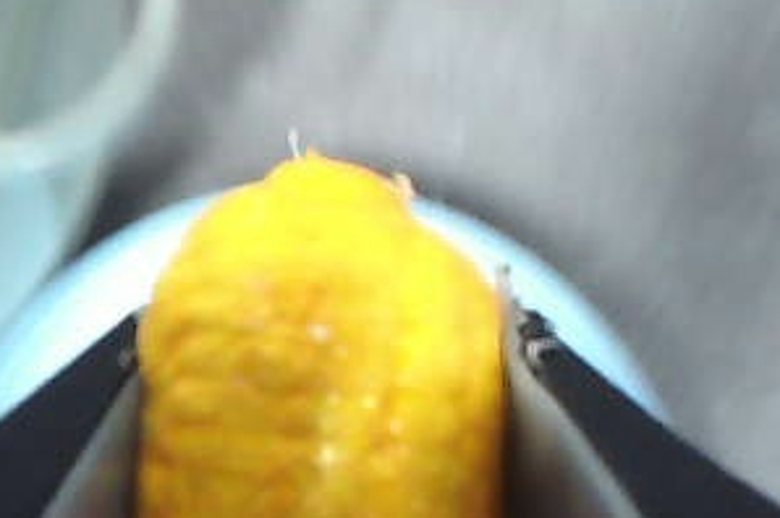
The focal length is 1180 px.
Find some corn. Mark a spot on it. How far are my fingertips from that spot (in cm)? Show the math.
Where the fingertips would meet: pixel (326, 339), depth ≈ 13.4 cm
Corn: pixel (320, 487), depth ≈ 9.8 cm
Ahead = object depth − fingertip depth = 9.8 − 13.4 = -3.6 cm
Right of the fingertips ≈ 0.0 cm
Down from the fingertips ≈ 0.5 cm
Total distance = √(ahead² + right² + down²) = √((-3.6)² + 0.0² + 0.5²) = 3.6 cm
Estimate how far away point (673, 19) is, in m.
0.35
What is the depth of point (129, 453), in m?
0.11
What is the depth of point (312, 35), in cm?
35.9
